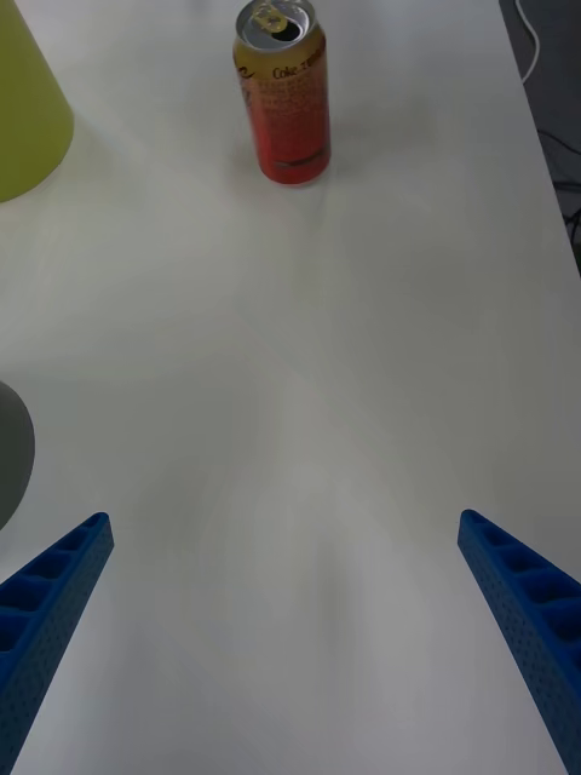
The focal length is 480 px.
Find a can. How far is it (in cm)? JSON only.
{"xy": [281, 61], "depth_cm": 29.2}
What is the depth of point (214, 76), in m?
0.46
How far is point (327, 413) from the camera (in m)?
0.34
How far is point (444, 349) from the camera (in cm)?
34.7
